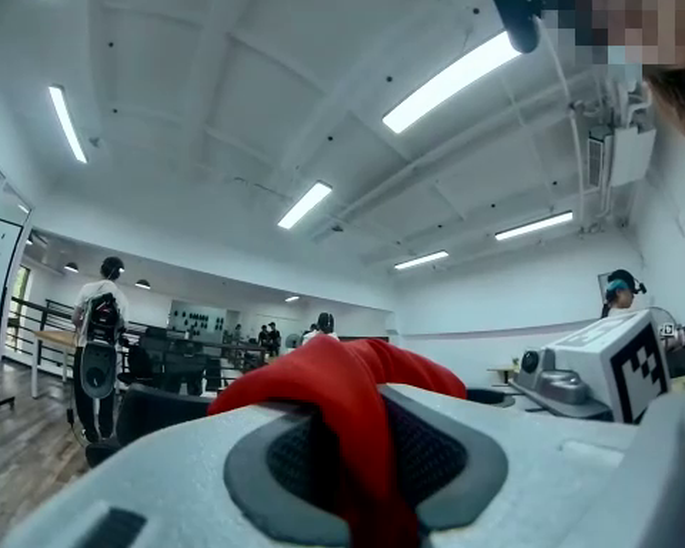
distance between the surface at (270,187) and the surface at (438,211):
10.0 ft
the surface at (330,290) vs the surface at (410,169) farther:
the surface at (330,290)
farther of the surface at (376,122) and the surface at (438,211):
the surface at (438,211)
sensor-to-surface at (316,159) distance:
9.9 ft
